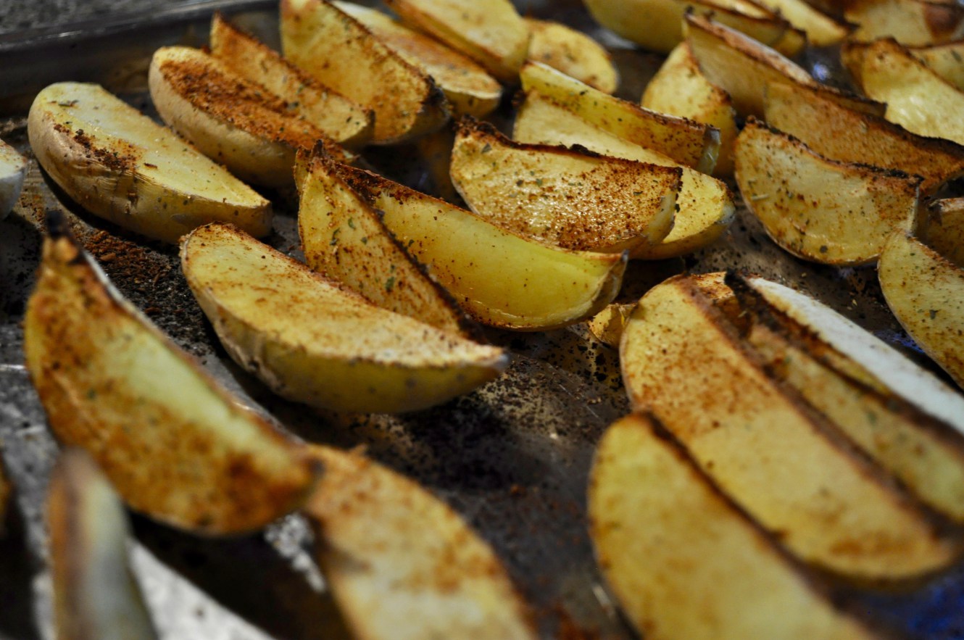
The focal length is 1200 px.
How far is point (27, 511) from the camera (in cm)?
26.2
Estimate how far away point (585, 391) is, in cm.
31.7
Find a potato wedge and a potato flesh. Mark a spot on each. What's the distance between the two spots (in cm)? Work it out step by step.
Potato wedge: at (323, 332), depth ≈ 27.6 cm
Potato flesh: at (151, 408), depth ≈ 25.4 cm
Gap across the image ≈ 3.7 cm
Depth gap = 27.6 - 25.4 = 2.2 cm
Distance = √(gap across the image² + depth gap²) = √(3.7² + 2.2²) = 4.3 cm
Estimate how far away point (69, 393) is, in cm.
26.1
